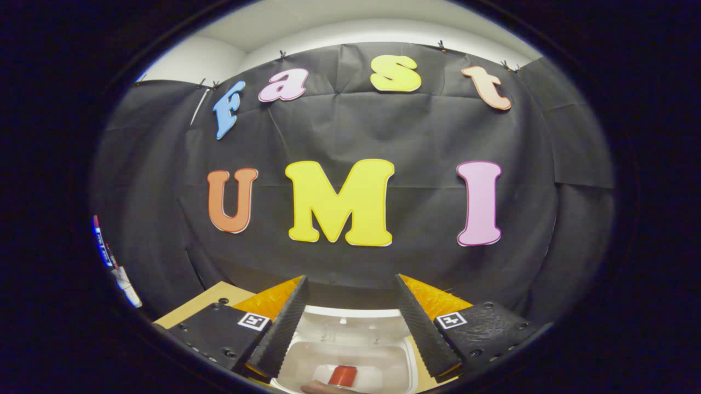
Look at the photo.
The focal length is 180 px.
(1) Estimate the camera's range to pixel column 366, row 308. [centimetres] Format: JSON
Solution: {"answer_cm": 55.0}
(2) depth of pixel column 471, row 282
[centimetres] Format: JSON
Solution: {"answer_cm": 47.3}
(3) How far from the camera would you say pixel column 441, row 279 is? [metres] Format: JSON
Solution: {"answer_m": 0.490}
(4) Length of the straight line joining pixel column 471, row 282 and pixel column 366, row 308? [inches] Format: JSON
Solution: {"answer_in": 16.3}
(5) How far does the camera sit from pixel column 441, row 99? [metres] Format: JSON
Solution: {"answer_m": 0.450}
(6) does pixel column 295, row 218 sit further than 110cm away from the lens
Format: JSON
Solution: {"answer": false}
